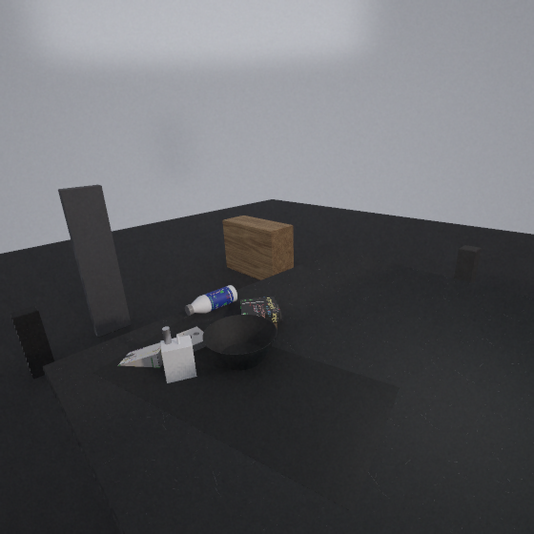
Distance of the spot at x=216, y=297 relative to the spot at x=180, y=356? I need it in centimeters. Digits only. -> 30.9
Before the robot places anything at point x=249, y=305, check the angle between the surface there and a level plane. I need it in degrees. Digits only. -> 10
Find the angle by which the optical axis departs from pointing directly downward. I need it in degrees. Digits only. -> 69
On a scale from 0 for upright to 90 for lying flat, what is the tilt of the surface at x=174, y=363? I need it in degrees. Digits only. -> 0
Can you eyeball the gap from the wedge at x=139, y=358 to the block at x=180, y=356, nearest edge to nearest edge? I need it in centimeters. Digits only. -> 2.0
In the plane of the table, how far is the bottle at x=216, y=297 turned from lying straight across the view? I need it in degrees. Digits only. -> 42
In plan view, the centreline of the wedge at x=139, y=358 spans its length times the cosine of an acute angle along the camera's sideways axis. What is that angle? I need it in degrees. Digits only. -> 8
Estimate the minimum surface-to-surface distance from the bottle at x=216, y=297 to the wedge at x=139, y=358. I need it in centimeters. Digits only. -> 15.8
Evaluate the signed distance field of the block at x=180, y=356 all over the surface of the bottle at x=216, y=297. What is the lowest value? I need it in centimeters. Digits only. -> 20.8
